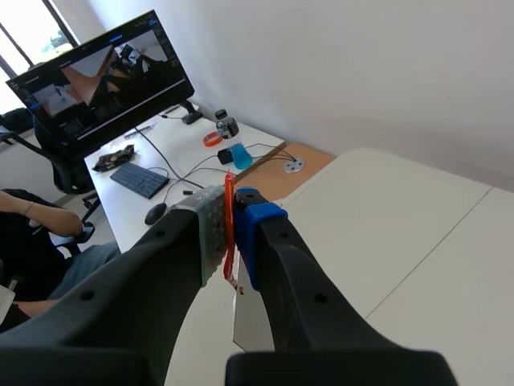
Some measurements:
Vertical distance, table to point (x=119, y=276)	36.1 cm
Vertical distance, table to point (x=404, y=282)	0.0 cm
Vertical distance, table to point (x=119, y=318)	35.8 cm
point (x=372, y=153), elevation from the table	0.0 cm
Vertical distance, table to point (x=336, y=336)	34.9 cm
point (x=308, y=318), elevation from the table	34.9 cm
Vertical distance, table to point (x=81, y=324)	36.6 cm
